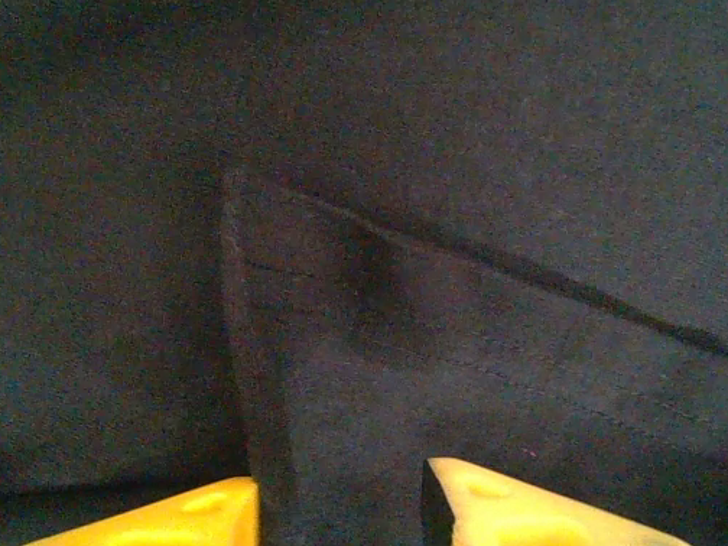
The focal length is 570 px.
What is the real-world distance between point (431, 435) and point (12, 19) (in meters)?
0.11

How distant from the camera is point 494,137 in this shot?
0.350 feet

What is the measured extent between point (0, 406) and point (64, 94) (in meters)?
0.06

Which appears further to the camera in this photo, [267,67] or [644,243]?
[644,243]

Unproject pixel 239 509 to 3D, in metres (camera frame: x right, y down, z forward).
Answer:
(-0.017, 0.032, 0.075)

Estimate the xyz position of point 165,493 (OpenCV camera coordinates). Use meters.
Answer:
(-0.042, 0.046, 0.116)

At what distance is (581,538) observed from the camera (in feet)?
0.22

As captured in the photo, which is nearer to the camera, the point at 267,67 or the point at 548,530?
the point at 548,530

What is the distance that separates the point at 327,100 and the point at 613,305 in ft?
0.24

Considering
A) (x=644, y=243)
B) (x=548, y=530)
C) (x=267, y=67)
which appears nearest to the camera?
(x=548, y=530)

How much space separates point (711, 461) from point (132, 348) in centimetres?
13.3

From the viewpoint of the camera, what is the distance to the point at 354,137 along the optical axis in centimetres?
10.3

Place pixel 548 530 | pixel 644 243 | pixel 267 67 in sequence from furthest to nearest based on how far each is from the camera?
pixel 644 243 > pixel 267 67 > pixel 548 530

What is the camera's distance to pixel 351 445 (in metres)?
0.12

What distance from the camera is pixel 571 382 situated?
12.7cm

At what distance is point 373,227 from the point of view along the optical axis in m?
0.11

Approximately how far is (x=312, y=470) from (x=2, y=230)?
0.247 feet

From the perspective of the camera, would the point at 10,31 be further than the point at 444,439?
No

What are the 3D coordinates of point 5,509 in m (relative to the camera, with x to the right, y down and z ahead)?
(-0.073, 0.048, 0.110)

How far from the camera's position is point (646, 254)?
0.392 feet

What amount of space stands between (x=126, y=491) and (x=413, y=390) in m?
0.06

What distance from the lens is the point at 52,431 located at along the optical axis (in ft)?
0.37

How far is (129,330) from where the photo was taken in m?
0.11
